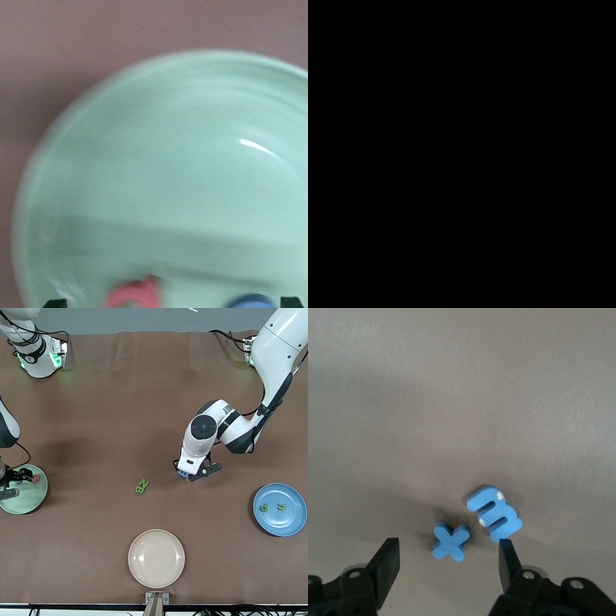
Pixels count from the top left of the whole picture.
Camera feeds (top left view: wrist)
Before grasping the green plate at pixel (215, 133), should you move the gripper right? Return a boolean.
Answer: true
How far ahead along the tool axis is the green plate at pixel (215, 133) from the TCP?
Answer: Around 0.034 metres forward.
